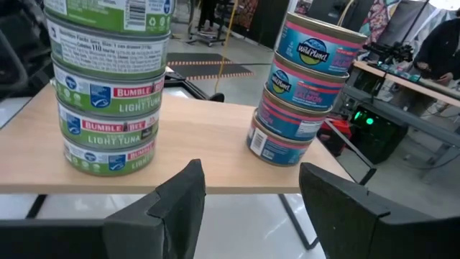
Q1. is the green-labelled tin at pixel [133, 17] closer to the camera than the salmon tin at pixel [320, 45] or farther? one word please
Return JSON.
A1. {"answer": "closer"}

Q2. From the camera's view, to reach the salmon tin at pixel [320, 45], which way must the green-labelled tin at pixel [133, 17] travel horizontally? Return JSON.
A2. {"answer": "right"}

